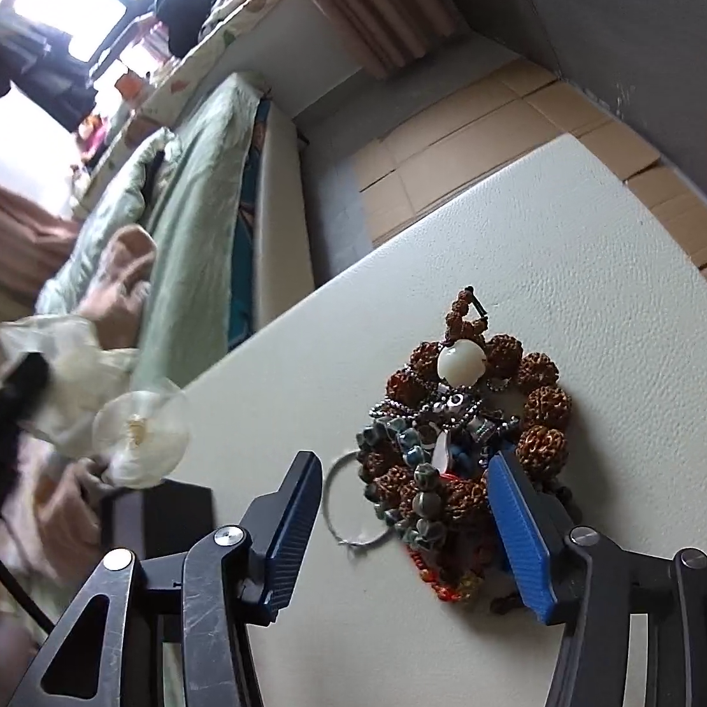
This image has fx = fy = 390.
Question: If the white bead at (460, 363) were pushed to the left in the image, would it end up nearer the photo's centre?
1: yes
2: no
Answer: 1

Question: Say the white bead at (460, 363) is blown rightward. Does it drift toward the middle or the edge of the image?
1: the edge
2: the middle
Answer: 1

